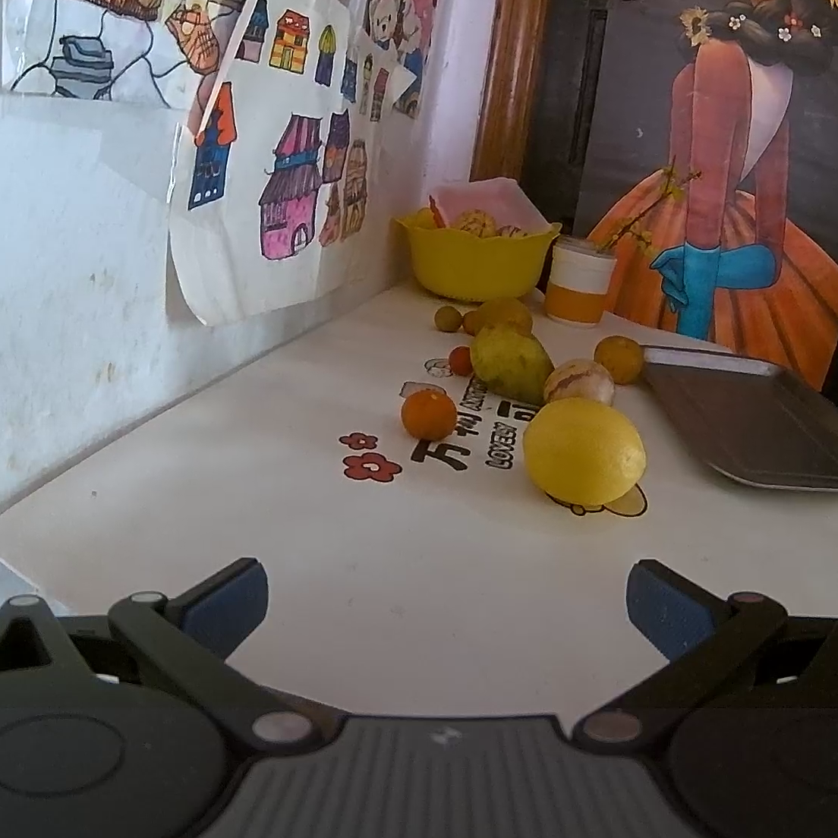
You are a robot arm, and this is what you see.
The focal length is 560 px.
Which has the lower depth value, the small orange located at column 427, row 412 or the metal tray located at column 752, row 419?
The small orange
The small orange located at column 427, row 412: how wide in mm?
Roughly 34 millimetres
